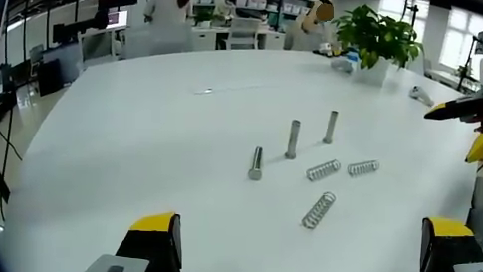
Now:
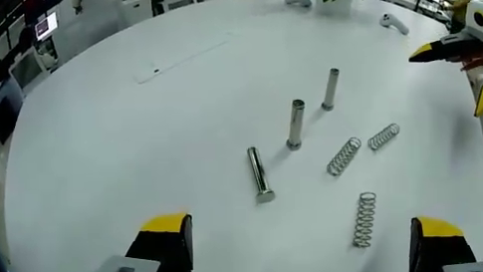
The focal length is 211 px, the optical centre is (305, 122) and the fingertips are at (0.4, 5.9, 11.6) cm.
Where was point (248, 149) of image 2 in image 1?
[257, 147]
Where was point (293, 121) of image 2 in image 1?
[291, 137]
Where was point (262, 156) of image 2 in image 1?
[263, 154]
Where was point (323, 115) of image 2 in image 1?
[321, 145]
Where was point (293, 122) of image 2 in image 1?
[291, 138]
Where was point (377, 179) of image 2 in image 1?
[344, 192]
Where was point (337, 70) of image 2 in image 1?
[336, 112]
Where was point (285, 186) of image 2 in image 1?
[272, 177]
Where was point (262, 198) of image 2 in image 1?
[252, 175]
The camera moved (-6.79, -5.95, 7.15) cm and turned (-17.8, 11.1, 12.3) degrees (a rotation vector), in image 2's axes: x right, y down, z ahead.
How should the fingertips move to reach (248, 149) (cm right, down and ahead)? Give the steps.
Match in image 1: (257, 147)
Lens distortion: small
With the camera's turn undone = (257, 147) rotated by (17.8, -11.1, -12.3) degrees = (211, 96)
Parallax in y = 96 - 149 = -53 px
Pixels from centre = 96 - 122 = -26 px
Depth = (focal length * move down - pixels from centre * move ahead) / parallax = (211 * (-5.95) - (-26) * 7.15) / (-53) = (-1255.45 - (-185.9)) / (-53) = -1069.55 / (-53) = 20.2 cm
Right of the camera: about -5.6 cm
Down from the camera: about 2.7 cm
Offset = (right, down, depth) - fingertips = (-5.6, 2.7, 20.2) - (0.4, 5.9, 11.6) = (-6.0, -3.2, 8.6) cm
Would the fingertips close on that exact spot? no
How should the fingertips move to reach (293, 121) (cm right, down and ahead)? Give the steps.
Match in image 1: (291, 137)
Lens distortion: small
With the camera's turn undone = (291, 137) rotated by (17.8, -11.1, -12.3) degrees = (244, 78)
Parallax in x = 244 - 293 = -49 px
Pixels from centre = 244 - 305 = -61 px
Depth = (focal length * move right - pixels from centre * move ahead) / parallax = (211 * (-6.79) - (-61) * 7.15) / (-49) = (-1432.69 - (-436.15)) / (-49) = -996.54 / (-49) = 20.3 cm
Right of the camera = (x - centre x) * depth / focal length = (293 - 305) * 20.3 / 211 = -1.2 cm
Down from the camera = (y - centre y) * depth / focal length = (121 - 122) * 20.3 / 211 = -0.1 cm
Offset = (right, down, depth) - fingertips = (-1.2, -0.1, 20.3) - (0.4, 5.9, 11.6) = (-1.6, -6.0, 8.7) cm
Would the fingertips close on that exact spot? no
